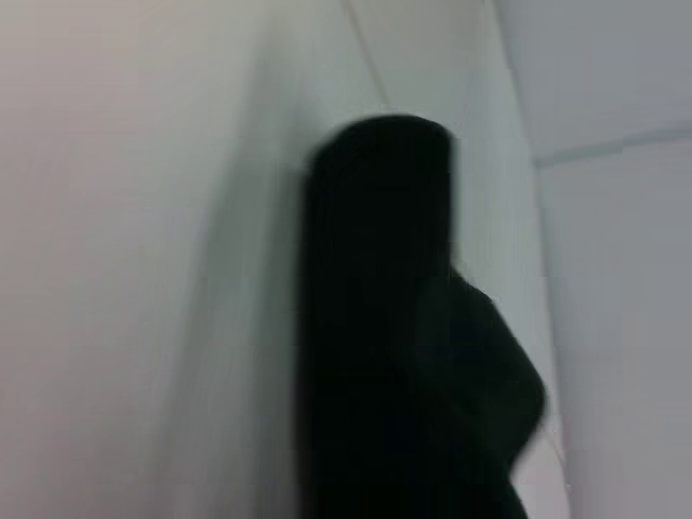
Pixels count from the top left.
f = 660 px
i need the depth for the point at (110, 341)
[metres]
0.144 m from the camera.
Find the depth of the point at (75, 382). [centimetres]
I'd say 13.3 cm.
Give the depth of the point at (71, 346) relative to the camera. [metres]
It's about 0.134 m away.
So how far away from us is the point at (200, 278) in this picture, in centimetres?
It's roughly 17.7 cm from the lens.
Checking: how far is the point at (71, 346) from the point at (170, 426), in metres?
I'd say 0.035 m.
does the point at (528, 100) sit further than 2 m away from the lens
No.
